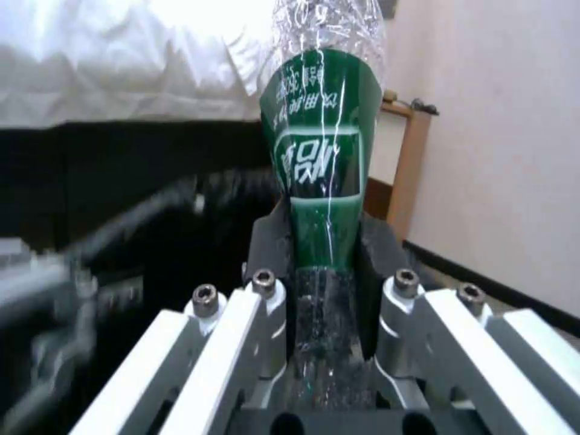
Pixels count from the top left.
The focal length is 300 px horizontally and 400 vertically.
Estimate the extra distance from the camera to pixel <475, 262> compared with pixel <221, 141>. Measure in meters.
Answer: 0.210 m.
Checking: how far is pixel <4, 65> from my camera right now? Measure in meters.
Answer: 0.408 m.
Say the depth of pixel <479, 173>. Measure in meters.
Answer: 1.050 m.
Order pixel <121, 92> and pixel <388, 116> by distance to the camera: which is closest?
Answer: Pixel <121, 92>.
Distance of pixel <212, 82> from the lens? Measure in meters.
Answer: 0.731 m.
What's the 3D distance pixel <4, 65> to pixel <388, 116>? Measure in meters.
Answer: 0.785 m.
